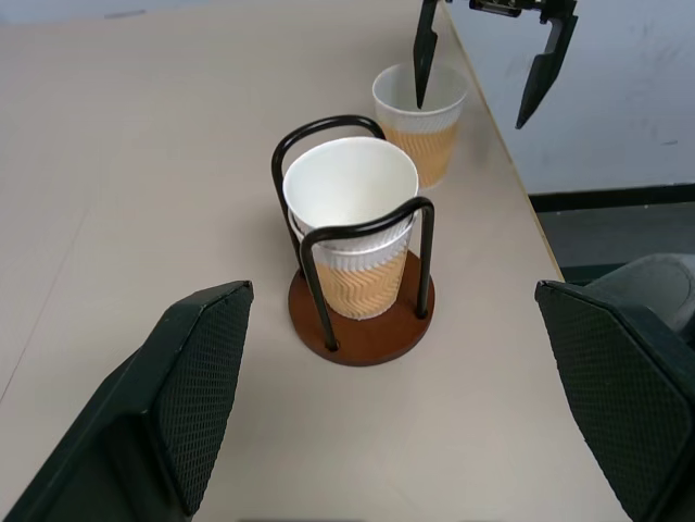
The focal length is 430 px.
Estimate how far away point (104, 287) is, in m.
0.332
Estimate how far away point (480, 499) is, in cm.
23.1
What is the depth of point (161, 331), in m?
0.073
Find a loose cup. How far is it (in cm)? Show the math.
Location: (426, 122)
Edge pixels: (376, 113), (456, 131)
Size in pixels = sqrt((456 - 376)**2 + (131 - 113)**2) = 82 px
True size ~ 6.4 cm
Distance from the camera = focal length * true size / size in pixels = 430 * 6.4 / 82 = 33.6 cm
